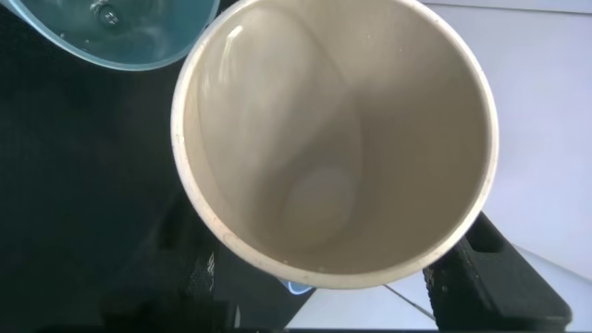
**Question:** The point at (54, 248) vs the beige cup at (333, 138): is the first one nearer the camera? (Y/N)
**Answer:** N

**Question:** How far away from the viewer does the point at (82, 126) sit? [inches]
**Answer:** 7.6in

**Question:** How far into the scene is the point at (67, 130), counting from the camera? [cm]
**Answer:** 18.7cm

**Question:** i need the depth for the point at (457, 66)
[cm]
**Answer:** 8.5cm

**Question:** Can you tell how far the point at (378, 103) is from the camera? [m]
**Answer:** 0.115m

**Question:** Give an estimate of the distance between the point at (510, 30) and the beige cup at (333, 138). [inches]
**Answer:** 14.8in

